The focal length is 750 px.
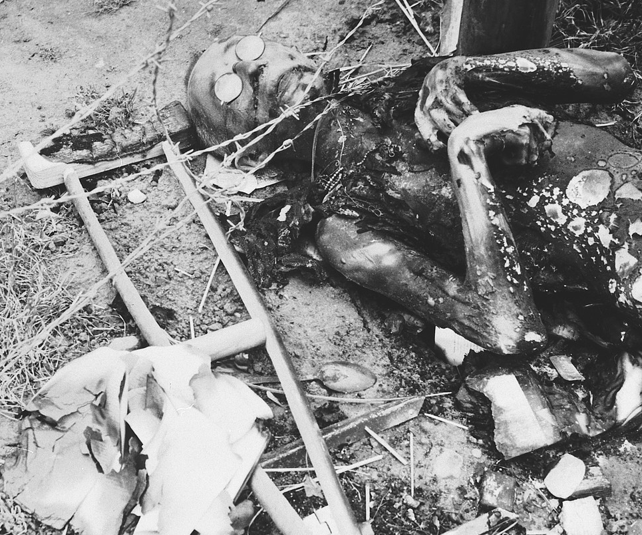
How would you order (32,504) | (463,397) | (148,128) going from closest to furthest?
1. (32,504)
2. (463,397)
3. (148,128)

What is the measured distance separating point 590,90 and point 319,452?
1.60m

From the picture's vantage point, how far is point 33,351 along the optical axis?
258 cm

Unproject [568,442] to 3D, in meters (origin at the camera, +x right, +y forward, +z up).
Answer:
(0.83, 2.57, -0.58)

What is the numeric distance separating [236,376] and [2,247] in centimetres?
106

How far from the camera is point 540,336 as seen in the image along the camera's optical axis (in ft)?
7.93

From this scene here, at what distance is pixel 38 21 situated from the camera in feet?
12.2

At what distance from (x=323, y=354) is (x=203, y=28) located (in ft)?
6.23

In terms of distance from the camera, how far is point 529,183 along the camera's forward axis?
2602mm

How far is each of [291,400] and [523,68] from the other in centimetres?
140

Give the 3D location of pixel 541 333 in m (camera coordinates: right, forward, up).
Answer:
(0.70, 2.42, -0.21)

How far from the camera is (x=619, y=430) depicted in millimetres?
2583

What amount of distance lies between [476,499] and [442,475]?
0.42 feet

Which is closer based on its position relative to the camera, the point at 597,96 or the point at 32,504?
the point at 32,504

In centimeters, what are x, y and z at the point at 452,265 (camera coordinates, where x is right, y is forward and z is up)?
(48, 275, 1)

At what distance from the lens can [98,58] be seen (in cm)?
359

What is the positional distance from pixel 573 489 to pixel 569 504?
0.17ft

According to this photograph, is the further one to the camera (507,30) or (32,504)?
(507,30)

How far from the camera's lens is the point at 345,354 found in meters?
2.81

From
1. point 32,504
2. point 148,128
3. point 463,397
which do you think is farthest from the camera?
point 148,128

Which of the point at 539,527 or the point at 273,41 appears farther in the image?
the point at 273,41

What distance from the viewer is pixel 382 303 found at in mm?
2921

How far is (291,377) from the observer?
2.46 m
